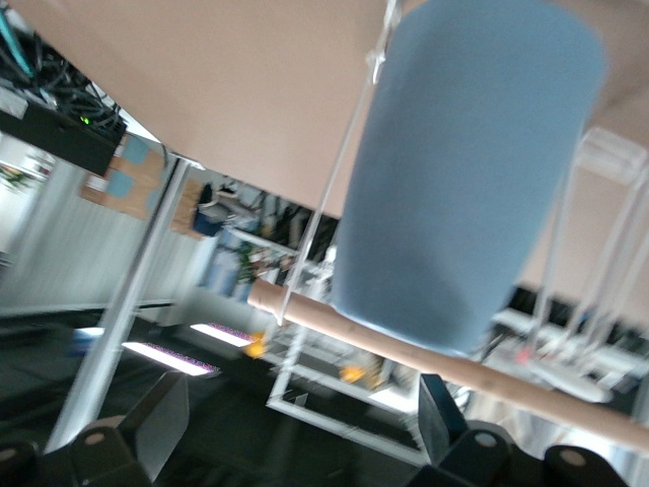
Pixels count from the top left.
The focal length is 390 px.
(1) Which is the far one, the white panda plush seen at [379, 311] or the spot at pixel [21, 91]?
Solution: I don't see any white panda plush in this image.
